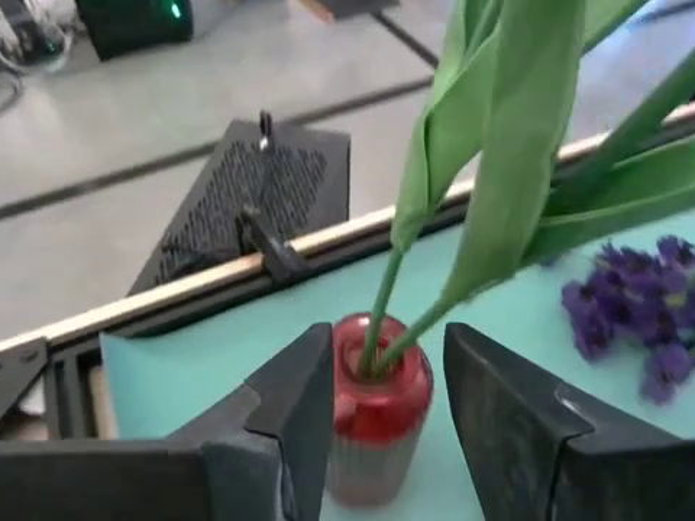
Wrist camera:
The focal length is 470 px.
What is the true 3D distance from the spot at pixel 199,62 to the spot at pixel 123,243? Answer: Approximately 110.2 cm
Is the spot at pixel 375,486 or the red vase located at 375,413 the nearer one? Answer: The red vase located at 375,413
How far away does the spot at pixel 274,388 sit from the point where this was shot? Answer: Approximately 7.3 cm
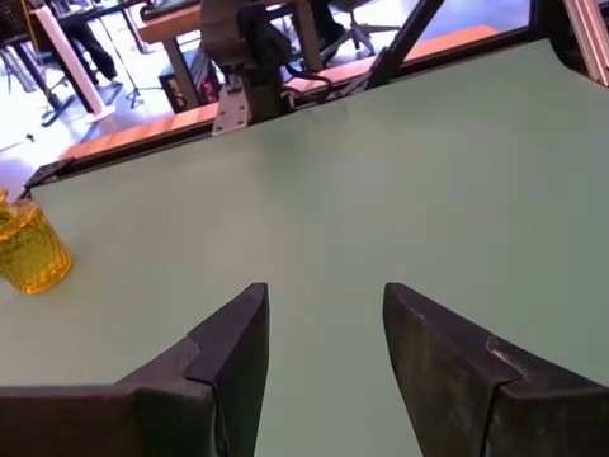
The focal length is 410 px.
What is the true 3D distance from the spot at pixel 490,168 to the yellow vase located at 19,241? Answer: Approximately 44.2 cm
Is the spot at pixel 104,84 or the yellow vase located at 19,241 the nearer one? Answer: The yellow vase located at 19,241
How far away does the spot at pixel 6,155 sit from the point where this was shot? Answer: Approximately 335.4 cm
